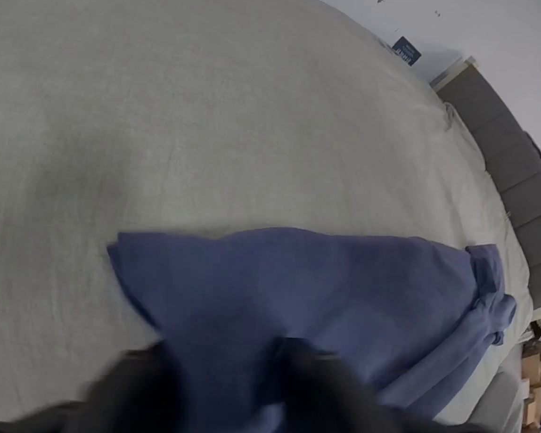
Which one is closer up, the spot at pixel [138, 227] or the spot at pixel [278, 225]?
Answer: It looks like the spot at pixel [138, 227] is nearer.
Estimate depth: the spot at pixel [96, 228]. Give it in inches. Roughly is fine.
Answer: 4 inches or so.
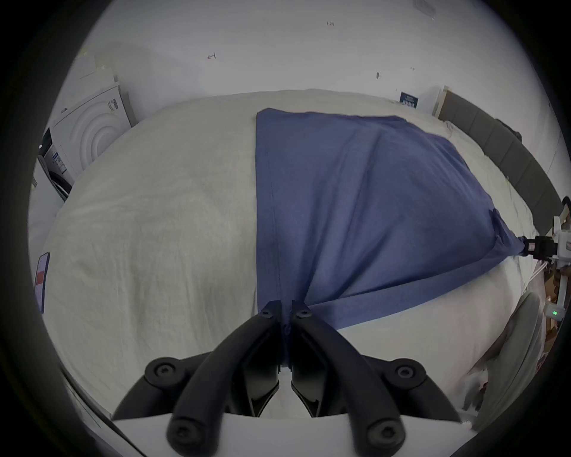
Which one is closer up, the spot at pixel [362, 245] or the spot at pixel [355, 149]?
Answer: It looks like the spot at pixel [362, 245] is nearer.
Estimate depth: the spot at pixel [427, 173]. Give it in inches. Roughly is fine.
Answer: 9 inches or so.
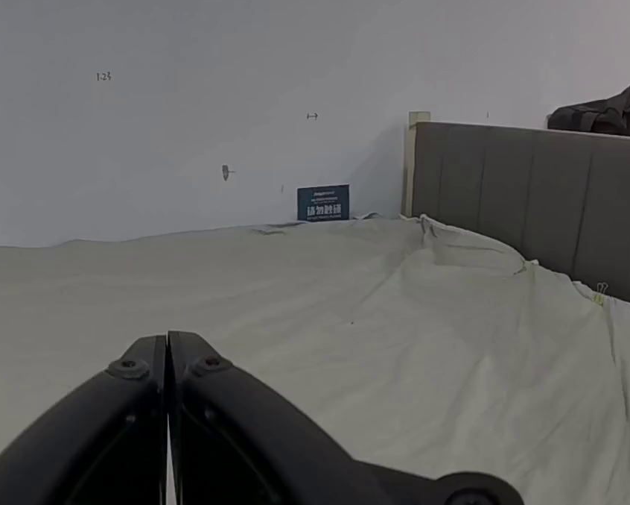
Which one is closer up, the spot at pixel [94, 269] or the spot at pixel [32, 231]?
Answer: It looks like the spot at pixel [94, 269] is nearer.
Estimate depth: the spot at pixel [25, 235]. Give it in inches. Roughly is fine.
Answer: 39 inches or so.
